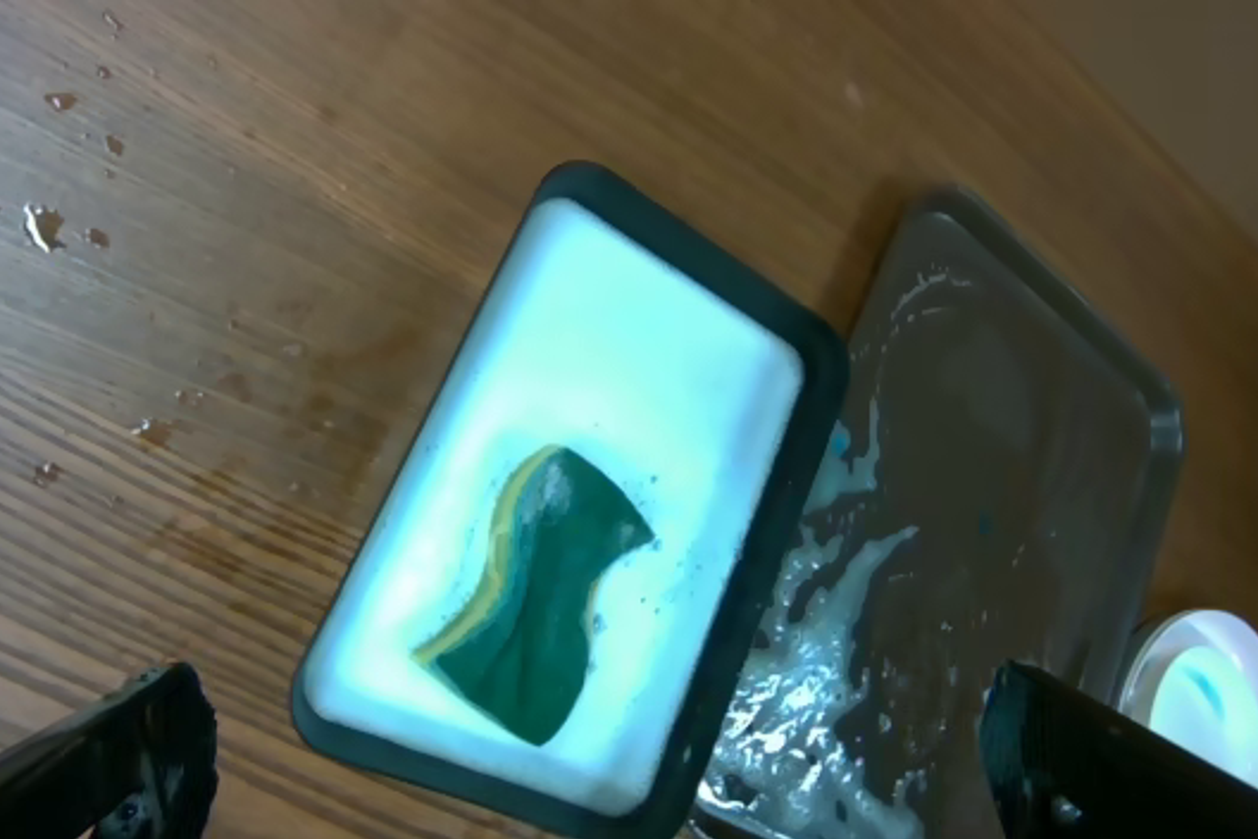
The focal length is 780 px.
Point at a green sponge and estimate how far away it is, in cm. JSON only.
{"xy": [506, 654], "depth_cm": 34.1}
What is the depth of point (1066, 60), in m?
0.542
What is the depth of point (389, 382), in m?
0.344
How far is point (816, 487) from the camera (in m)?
0.432
